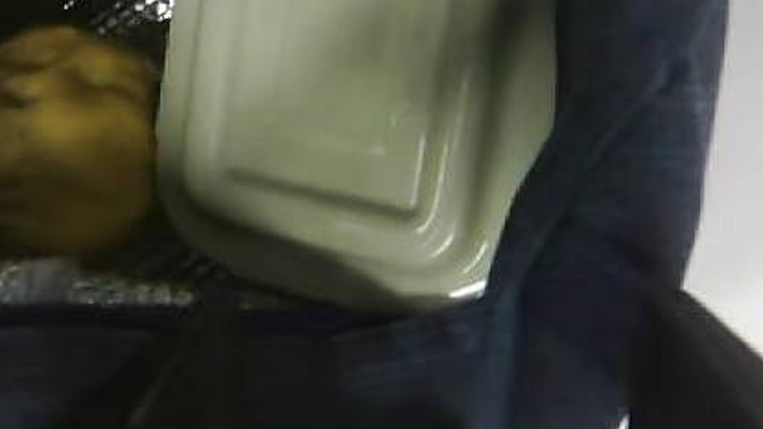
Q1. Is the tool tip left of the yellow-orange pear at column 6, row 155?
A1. no

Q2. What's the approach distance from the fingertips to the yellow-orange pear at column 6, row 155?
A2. 87 millimeters

